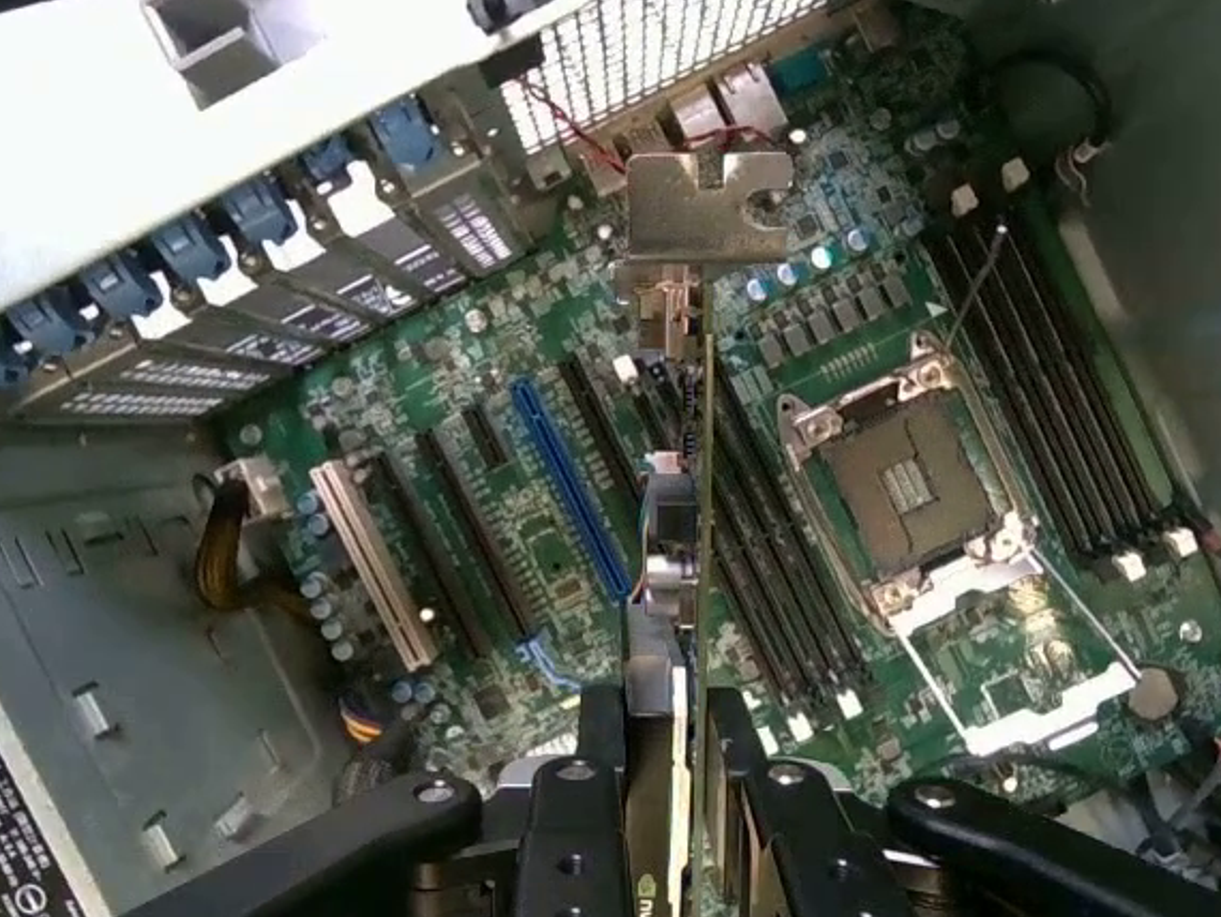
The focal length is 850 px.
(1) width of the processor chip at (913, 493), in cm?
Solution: 4.8 cm
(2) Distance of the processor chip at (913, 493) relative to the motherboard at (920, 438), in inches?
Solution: 0.8 in
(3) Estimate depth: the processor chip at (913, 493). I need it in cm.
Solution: 32.0 cm
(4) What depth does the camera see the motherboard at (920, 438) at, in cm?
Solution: 31.8 cm
